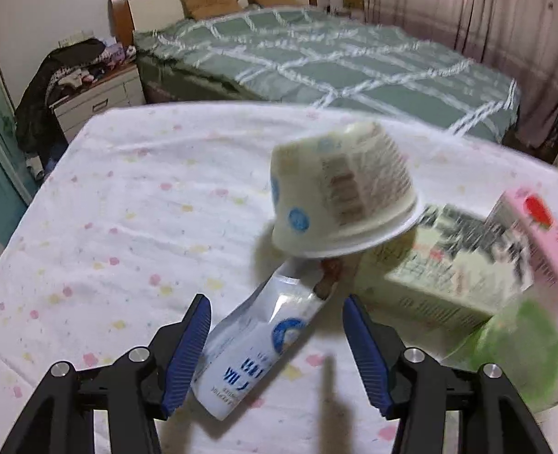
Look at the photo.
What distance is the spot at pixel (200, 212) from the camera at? From the viewpoint of this photo, the spot at pixel (200, 212) is 0.197 m away.
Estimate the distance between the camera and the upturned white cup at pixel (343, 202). The upturned white cup at pixel (343, 202) has a depth from the camera of 0.124 m.
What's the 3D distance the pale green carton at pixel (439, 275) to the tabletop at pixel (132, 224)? The distance of the pale green carton at pixel (439, 275) from the tabletop at pixel (132, 224) is about 0.205 m.
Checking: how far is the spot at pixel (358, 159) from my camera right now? In this image, the depth of the spot at pixel (358, 159) is roughly 0.121 m.
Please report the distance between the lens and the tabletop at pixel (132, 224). The camera is separated from the tabletop at pixel (132, 224) by 0.190 m.
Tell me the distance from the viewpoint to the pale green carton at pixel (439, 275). Looking through the camera, the pale green carton at pixel (439, 275) is about 0.129 m away.
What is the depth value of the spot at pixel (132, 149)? From the viewpoint of this photo, the spot at pixel (132, 149) is 0.242 m away.
